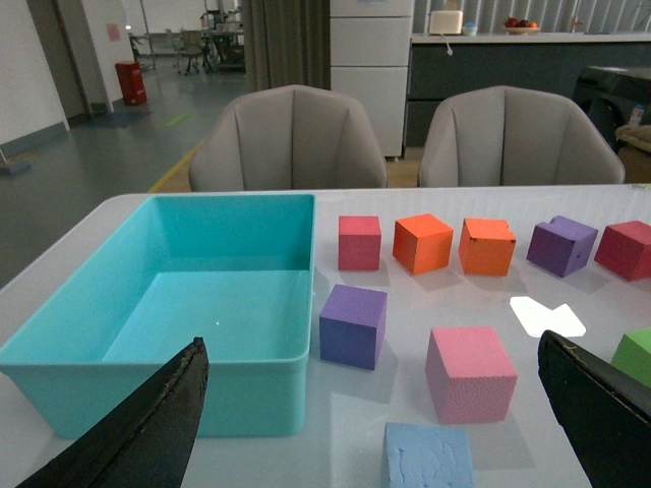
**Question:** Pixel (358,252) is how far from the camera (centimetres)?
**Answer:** 57.1 centimetres

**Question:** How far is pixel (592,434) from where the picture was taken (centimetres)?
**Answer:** 8.2 centimetres

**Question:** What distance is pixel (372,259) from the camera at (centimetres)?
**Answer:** 57.7 centimetres

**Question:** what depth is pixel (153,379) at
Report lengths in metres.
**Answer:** 0.083 metres

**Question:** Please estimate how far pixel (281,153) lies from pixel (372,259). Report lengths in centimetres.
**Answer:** 57.2 centimetres

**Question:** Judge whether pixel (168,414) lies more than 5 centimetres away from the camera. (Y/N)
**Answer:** Y

